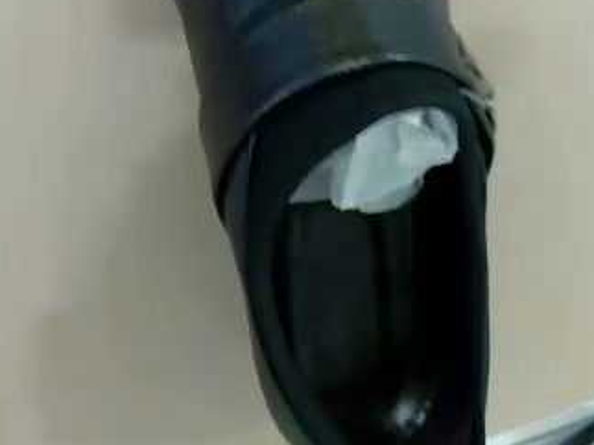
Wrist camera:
**Question:** What's the distance to the spot at (13,128) from the camera position, in millimetres? No need to be exact.
**Answer:** 217

**Question:** How much larger is the depth of the spot at (161,108) than that of the spot at (441,60), in millimetres? No need to be exact.
**Answer:** 80

**Question:** Tell me which of the spot at (168,85) and the spot at (355,364) is more distant from the lens.
**Answer:** spot at (168,85)

**Question:** What's the distance from my viewpoint to the spot at (362,135), in millimetres? No need to be exact.
**Answer:** 149

**Question:** Looking at this photo, what's the depth of the spot at (8,348), in millimetres? No need to be exact.
**Answer:** 235

**Question:** Measure how far the spot at (8,348) and the spot at (13,128) are from each other. I need it in millimetres. No need to be exact.
**Answer:** 83

**Question:** The spot at (362,135) to the spot at (161,108), how far, in millimetres? No need to be exact.
**Answer:** 100

**Question:** How far off is the spot at (355,364) from the spot at (168,85), in millimetres? No need to be exact.
**Answer:** 113

